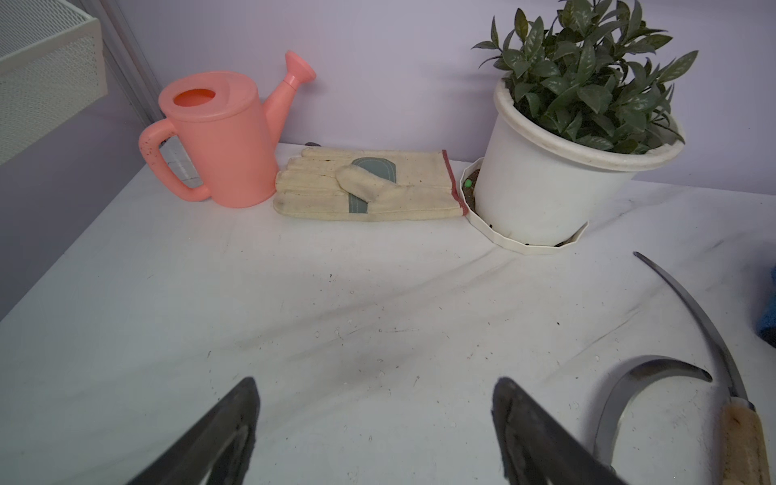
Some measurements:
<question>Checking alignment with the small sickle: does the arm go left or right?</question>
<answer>right</answer>
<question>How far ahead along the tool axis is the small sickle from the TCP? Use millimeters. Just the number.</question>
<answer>116</answer>
